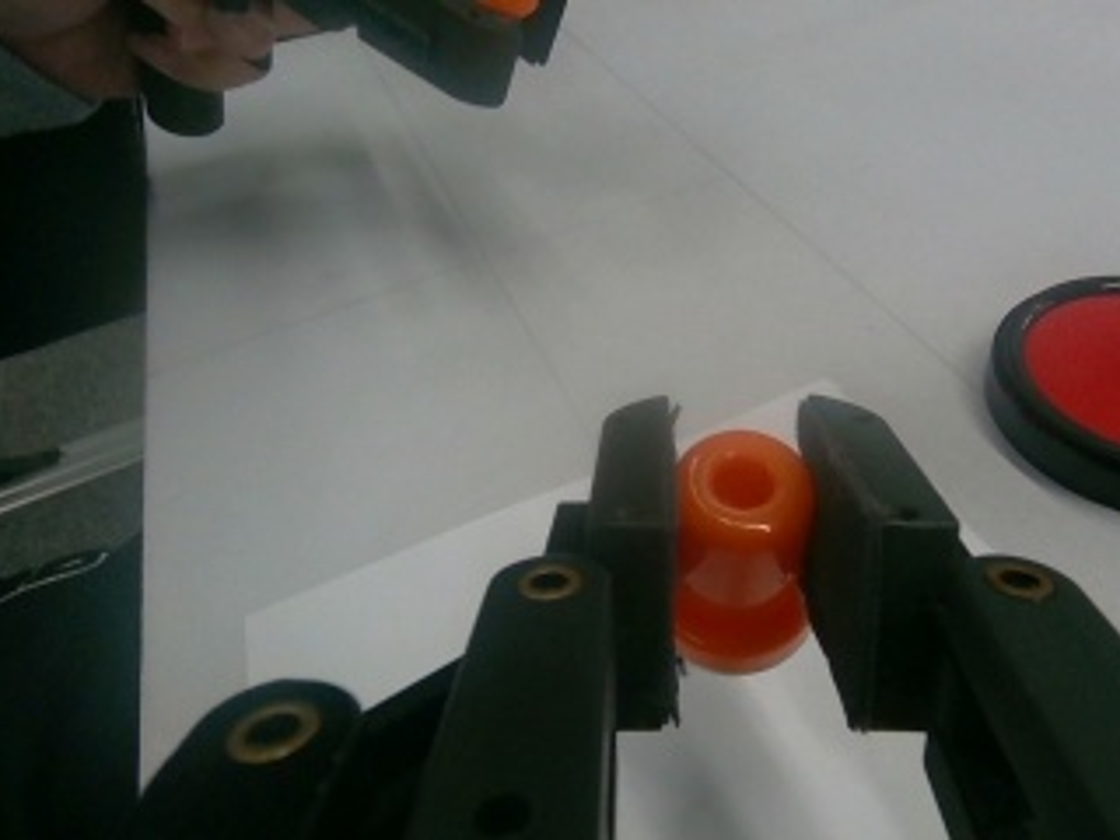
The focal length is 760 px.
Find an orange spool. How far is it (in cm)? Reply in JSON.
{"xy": [747, 498], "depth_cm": 9.2}
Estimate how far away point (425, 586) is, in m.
0.167
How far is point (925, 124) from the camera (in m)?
0.286
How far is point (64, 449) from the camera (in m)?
1.185
